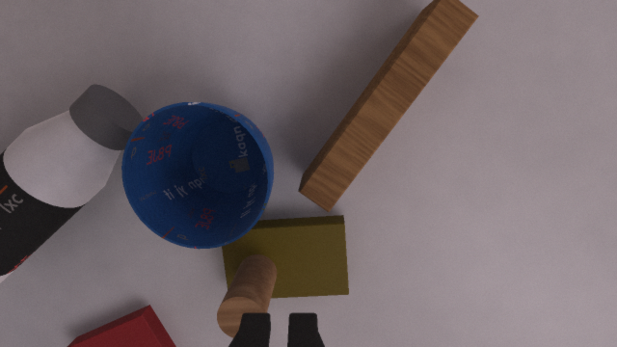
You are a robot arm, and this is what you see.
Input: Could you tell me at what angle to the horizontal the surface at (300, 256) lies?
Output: ~0°
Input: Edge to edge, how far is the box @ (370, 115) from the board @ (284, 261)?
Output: ~1.4 centimetres
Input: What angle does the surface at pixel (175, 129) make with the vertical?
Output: ~13°
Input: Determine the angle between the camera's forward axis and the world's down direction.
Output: ~13°
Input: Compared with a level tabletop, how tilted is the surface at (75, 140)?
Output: ~20°
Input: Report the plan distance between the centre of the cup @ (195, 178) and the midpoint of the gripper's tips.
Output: ~5.9 centimetres
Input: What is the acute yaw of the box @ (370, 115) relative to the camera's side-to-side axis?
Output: ~55°
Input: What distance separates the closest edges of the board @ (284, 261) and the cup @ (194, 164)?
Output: ~1.4 centimetres
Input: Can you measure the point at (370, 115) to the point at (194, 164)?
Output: ~9.8 centimetres
